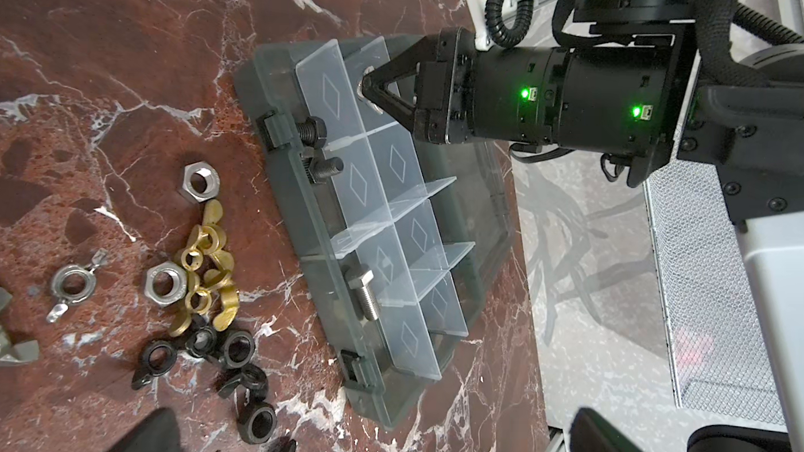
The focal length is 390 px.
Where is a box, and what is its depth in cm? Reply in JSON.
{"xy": [300, 226], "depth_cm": 30.0}
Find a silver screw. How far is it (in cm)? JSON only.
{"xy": [364, 295], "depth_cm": 35.7}
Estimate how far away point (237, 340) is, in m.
0.275
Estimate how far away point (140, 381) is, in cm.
23.0
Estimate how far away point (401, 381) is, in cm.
36.8
